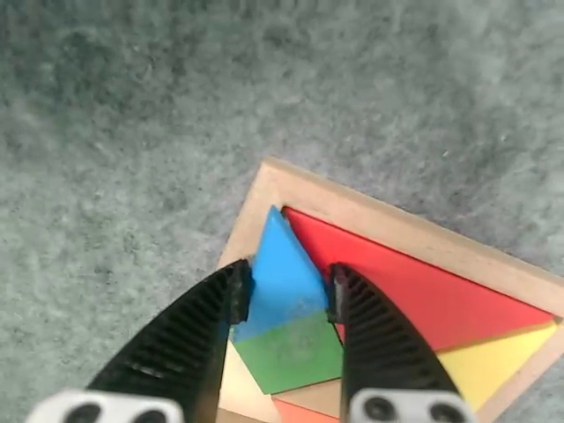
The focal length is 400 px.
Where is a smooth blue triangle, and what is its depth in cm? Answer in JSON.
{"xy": [288, 293], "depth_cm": 12.4}
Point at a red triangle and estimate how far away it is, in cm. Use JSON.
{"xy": [455, 312], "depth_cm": 13.5}
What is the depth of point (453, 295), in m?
0.133
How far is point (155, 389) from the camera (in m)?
0.079
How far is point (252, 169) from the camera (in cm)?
12.3
